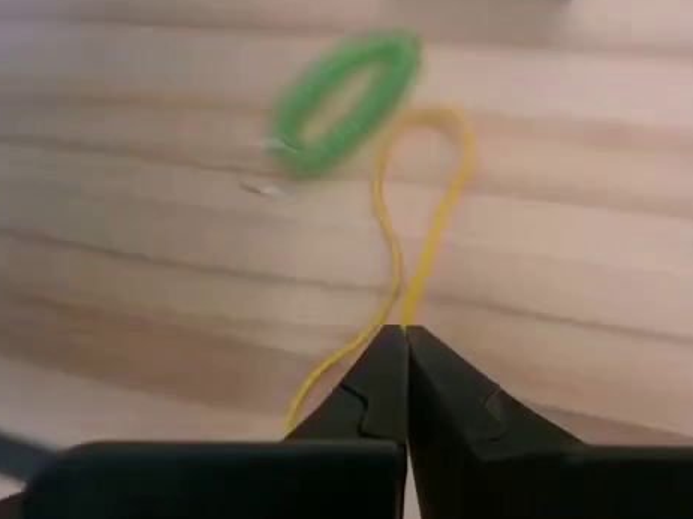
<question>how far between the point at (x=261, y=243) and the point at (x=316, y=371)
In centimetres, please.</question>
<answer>5.0 centimetres</answer>
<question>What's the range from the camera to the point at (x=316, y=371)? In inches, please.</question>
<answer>6.6 inches</answer>
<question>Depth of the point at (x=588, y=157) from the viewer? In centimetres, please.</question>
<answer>15.2 centimetres</answer>
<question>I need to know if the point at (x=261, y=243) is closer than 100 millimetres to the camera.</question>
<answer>No</answer>
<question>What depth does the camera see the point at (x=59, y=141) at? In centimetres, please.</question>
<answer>20.9 centimetres</answer>
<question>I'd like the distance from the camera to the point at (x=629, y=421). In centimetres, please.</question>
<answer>14.1 centimetres</answer>
